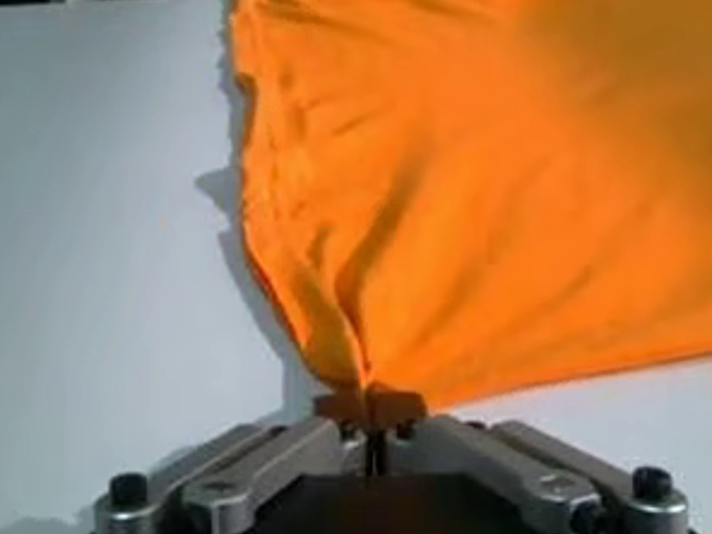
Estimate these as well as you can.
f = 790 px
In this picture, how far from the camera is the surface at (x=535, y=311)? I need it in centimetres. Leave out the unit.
26.5
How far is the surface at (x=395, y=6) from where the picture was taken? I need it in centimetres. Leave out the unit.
53.7
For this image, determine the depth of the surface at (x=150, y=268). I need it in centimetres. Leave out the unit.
29.3
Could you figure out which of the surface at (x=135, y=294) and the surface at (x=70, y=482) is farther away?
surface at (x=135, y=294)
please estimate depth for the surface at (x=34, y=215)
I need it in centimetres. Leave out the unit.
32.7
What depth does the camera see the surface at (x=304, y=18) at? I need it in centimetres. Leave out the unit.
51.1
